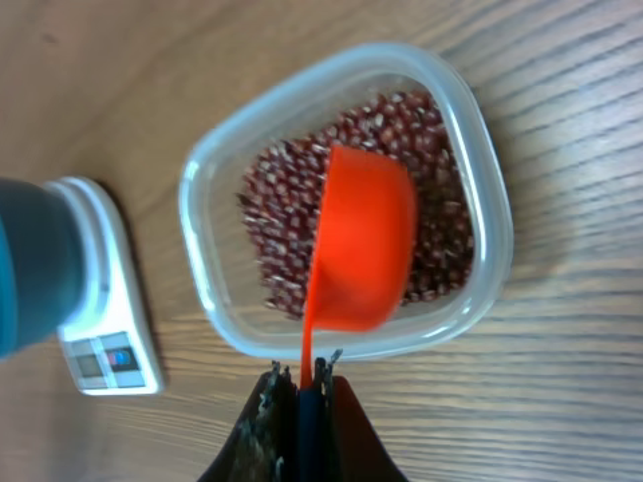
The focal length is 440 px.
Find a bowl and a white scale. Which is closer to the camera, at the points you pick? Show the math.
Bowl: pixel (377, 67), depth ~ 16.3 cm
White scale: pixel (105, 339), depth ~ 41.6 cm
Depths: 16.3 < 41.6
Closer to the camera: bowl
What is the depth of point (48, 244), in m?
0.354
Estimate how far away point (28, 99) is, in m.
0.519
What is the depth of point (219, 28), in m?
0.308
